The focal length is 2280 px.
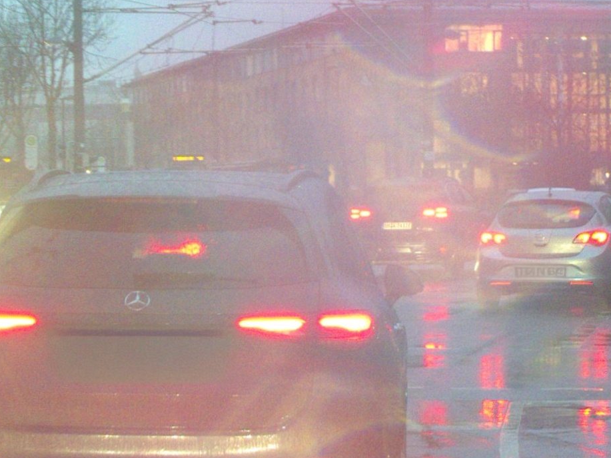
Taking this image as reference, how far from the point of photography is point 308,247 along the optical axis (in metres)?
7.73

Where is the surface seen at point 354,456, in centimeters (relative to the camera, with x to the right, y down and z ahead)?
(16, 74, 752)

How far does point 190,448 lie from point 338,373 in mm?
555

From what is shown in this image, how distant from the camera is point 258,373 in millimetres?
7672

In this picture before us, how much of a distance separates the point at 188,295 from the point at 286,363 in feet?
1.32

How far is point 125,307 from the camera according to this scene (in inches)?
302

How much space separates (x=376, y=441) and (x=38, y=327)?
120 cm

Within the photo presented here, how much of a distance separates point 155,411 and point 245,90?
113cm

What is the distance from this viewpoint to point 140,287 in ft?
25.2

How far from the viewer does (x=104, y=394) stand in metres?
7.68

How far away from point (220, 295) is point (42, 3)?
3.79 feet

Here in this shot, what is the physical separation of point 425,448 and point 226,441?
661 millimetres

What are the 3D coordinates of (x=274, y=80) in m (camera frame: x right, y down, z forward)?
(-0.10, -0.50, 7.64)

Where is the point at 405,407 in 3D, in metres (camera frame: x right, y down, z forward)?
(0.33, 0.59, 7.65)

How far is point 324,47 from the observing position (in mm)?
7638

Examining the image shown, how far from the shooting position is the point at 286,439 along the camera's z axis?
7.62 metres

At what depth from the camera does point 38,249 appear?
25.4 feet

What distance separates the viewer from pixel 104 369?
25.1ft
